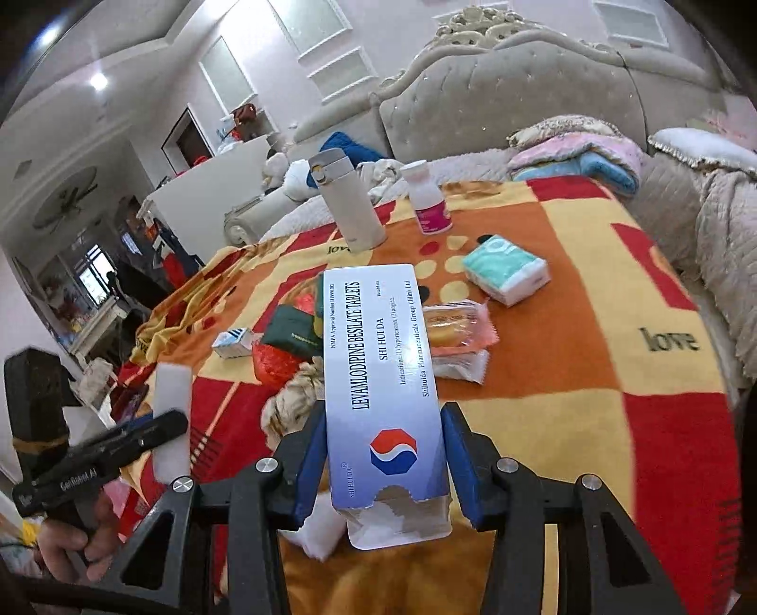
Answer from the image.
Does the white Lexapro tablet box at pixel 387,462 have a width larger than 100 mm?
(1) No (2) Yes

1

